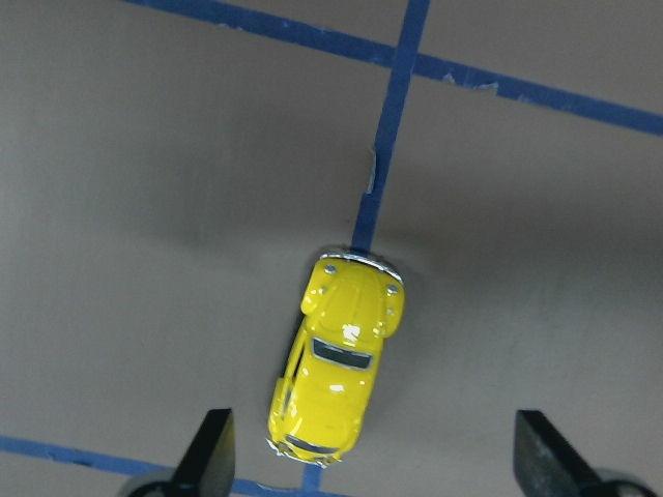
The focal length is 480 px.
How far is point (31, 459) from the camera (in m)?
0.271
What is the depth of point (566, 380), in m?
0.262
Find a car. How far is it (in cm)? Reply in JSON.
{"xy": [353, 300], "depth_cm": 22.3}
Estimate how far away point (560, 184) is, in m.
0.237
